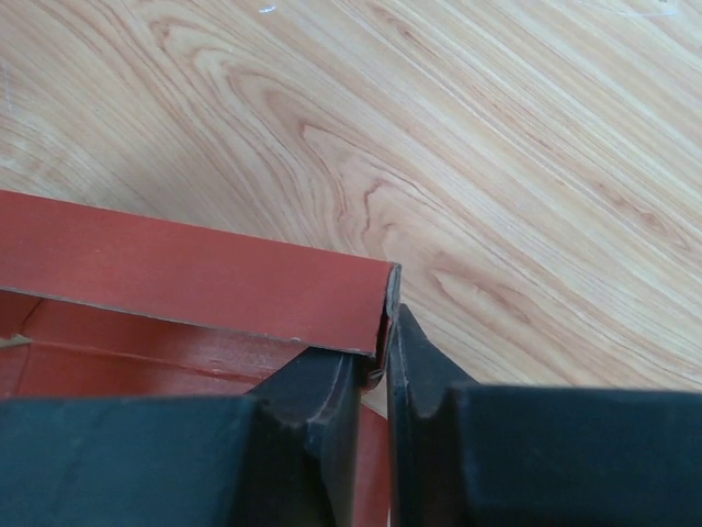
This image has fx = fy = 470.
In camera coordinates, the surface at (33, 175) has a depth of 0.186m.
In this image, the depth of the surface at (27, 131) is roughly 0.189m.
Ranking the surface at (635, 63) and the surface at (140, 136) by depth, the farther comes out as the surface at (635, 63).
